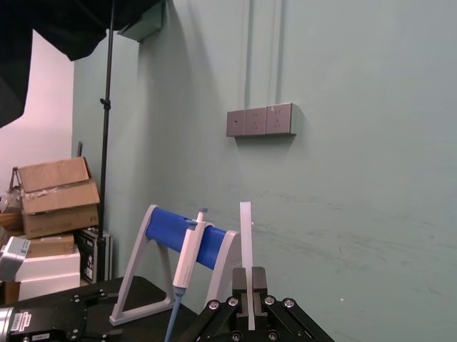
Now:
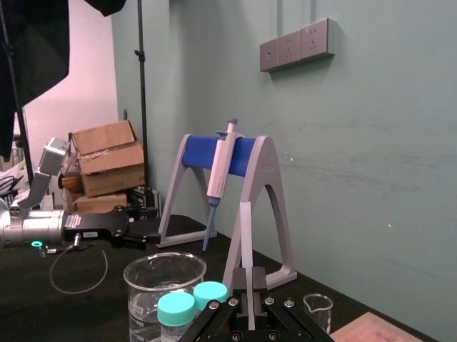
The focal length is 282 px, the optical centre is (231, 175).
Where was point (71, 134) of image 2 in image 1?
[16, 169]
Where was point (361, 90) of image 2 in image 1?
[319, 171]
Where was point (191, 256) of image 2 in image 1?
out of view
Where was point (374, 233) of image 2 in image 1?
[328, 305]
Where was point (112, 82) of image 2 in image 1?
[68, 112]
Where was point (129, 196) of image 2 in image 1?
[77, 237]
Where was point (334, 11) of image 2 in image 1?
[297, 97]
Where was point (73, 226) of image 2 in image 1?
[21, 330]
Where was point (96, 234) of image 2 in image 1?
[47, 336]
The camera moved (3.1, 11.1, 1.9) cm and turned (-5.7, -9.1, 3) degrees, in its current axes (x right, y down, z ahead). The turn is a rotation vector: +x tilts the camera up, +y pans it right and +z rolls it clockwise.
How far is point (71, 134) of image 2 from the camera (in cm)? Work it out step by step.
Same point in image 1: (16, 169)
Lens distortion: small
Corrected for the turn = (16, 169) rotated by (5.7, 9.1, -3) degrees = (78, 152)
Disparity in y = 152 − 134 = 18 px
Pixels from centre = 152 − 175 = -23 px
Depth = (focal length × move down − pixels from centre × move ahead) ÷ disparity = (282 × 11.1 − (-23) × 1.9) ÷ 18 = (3130.2 − (-43.7)) ÷ 18 = 3173.9 ÷ 18 = 176.3 cm
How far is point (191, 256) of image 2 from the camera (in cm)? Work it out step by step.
Same point in image 1: out of view, so can't triangulate
Estimated depth ≈ 36.6 cm
